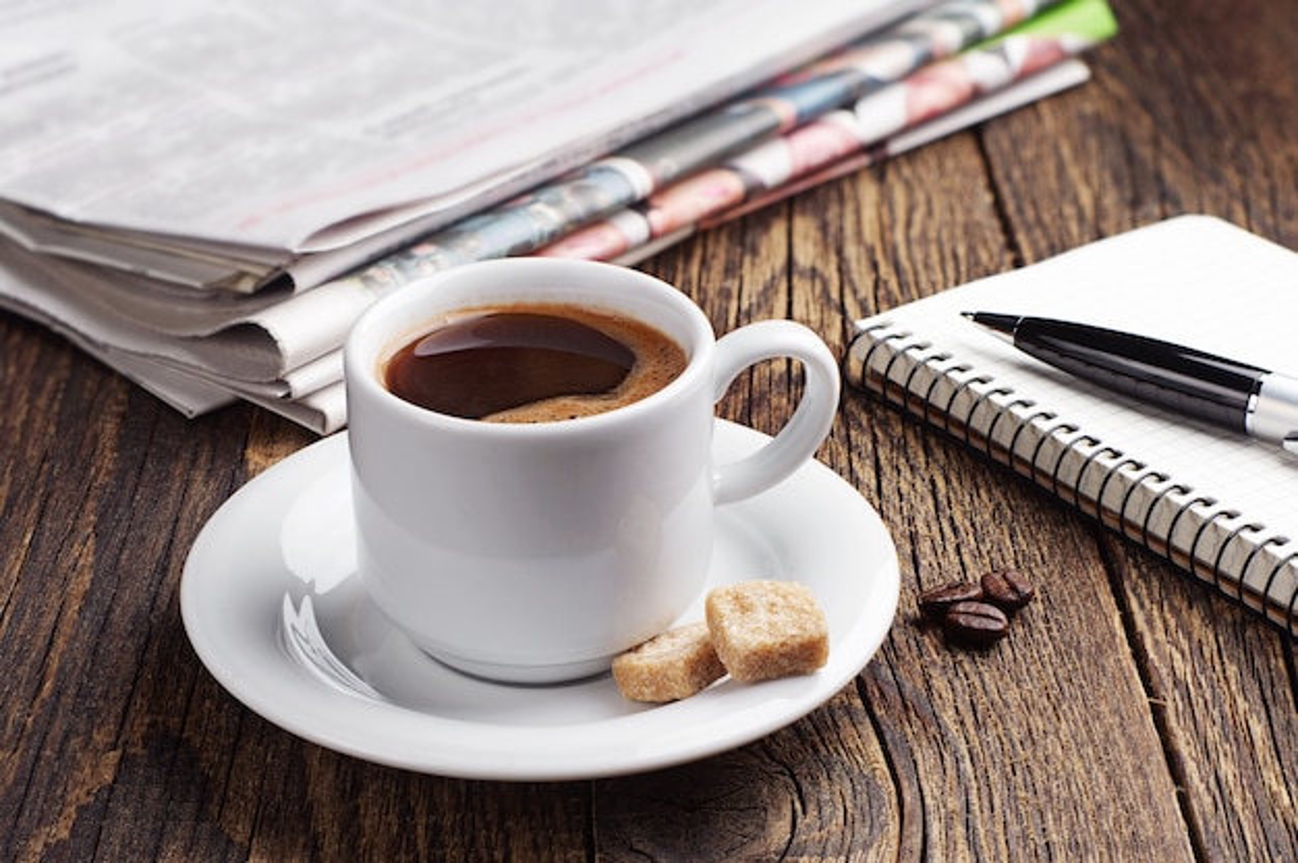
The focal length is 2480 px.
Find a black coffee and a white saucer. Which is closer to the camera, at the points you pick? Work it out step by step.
Black coffee: at (533, 364), depth: about 49.9 cm
White saucer: at (480, 727), depth: about 45.2 cm
Comparison: 45.2 < 49.9
Answer: white saucer
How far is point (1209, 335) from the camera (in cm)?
60.4
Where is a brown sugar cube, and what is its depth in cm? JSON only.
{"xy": [768, 629], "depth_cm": 46.4}
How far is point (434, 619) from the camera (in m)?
0.482
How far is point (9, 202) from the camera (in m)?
0.673
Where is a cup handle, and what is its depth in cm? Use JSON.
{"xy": [799, 422], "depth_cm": 50.6}
